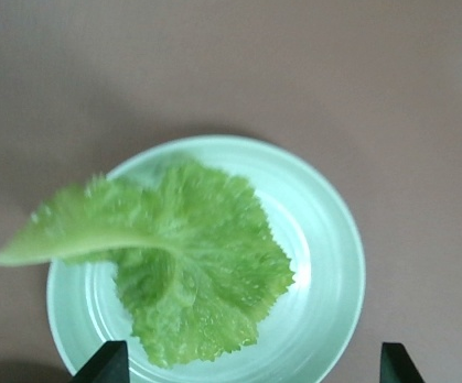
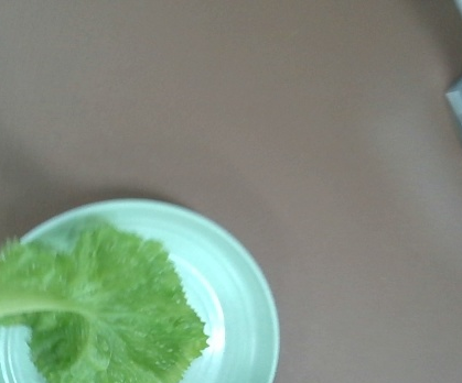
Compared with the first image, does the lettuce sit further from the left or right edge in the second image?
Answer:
Right
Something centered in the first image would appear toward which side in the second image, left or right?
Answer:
Left
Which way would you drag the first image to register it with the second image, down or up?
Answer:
Down
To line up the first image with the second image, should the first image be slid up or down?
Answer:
Down
